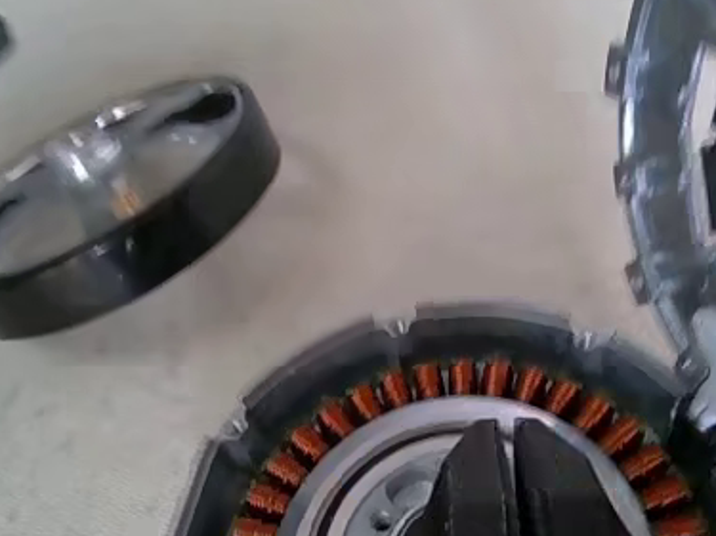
Which is nearest the camera out of pixel (709,216) and pixel (386,329)?
A. pixel (709,216) B. pixel (386,329)
A. pixel (709,216)
Find the depth of pixel (573,380).
A. 61 millimeters B. 128 millimeters
B. 128 millimeters
Is pixel (627,197) or is pixel (193,132) the farther one from the camera?
A. pixel (627,197) B. pixel (193,132)
B. pixel (193,132)
Find the depth of pixel (652,58).
A. 107 millimeters B. 199 millimeters
A. 107 millimeters
I'd like the distance from the camera to pixel (407,424).
A. 219 millimeters B. 124 millimeters
B. 124 millimeters
